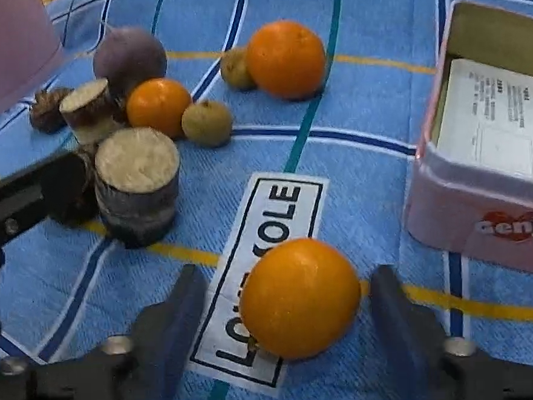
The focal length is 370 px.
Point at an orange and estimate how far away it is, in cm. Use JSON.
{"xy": [302, 291], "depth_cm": 10.0}
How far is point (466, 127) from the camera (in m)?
0.19
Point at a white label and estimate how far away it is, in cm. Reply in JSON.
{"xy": [282, 207], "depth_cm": 16.5}
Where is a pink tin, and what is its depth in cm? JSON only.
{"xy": [477, 212], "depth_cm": 11.8}
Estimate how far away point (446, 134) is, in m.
0.19
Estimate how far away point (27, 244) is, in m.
0.16
